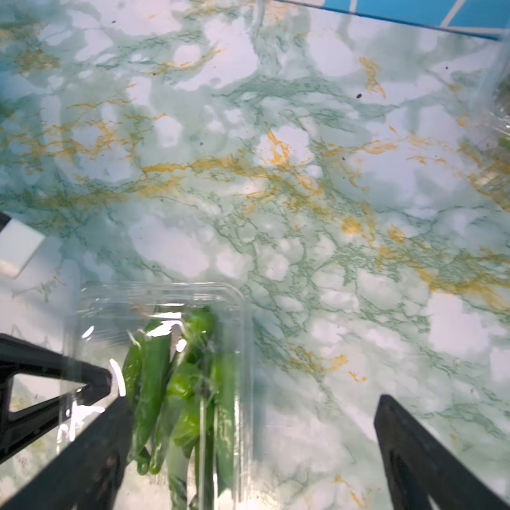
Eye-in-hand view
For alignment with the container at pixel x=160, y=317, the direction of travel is left.
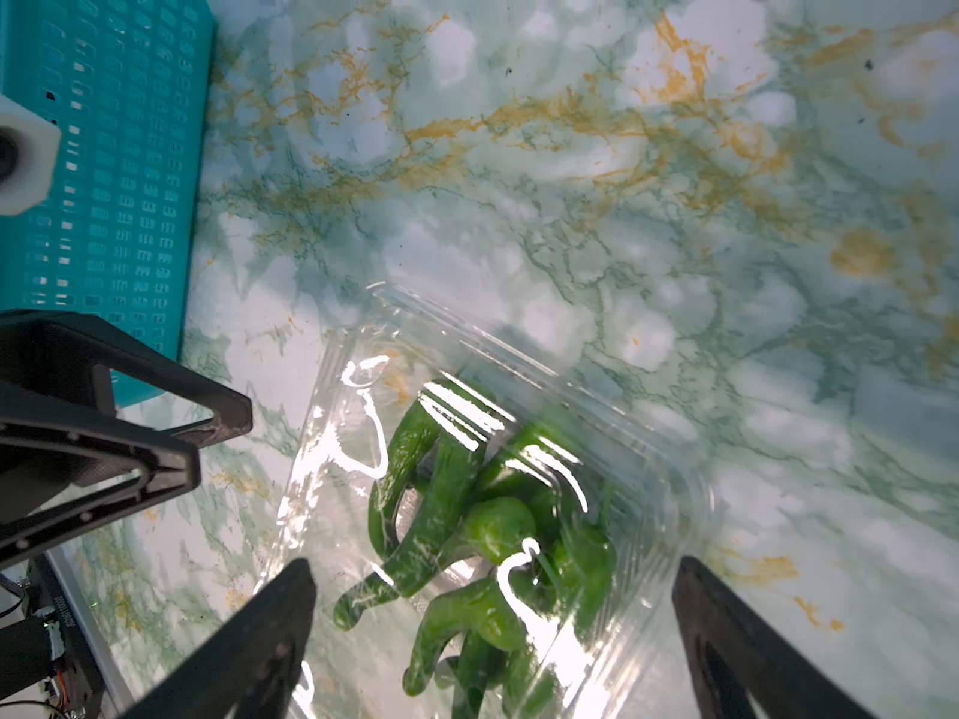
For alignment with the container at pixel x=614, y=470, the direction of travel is right.
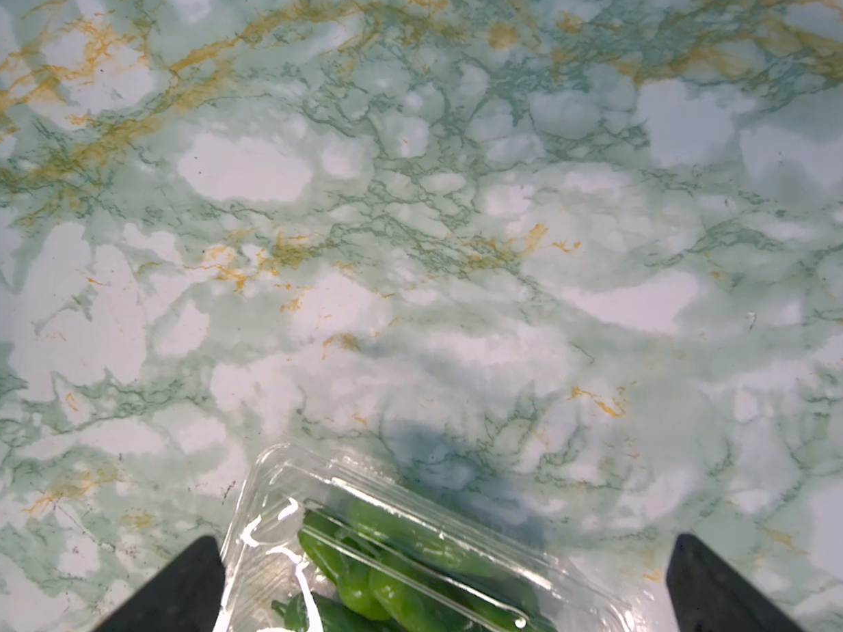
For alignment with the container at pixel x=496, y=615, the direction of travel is right.
